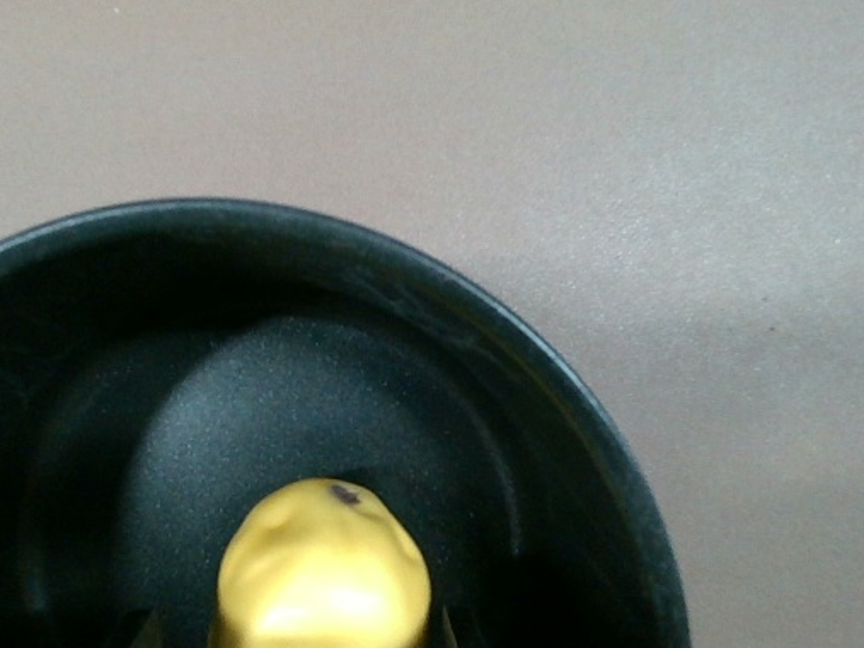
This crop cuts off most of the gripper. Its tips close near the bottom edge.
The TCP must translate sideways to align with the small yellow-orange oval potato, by 4mm to the right.
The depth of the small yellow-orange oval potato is 139mm.
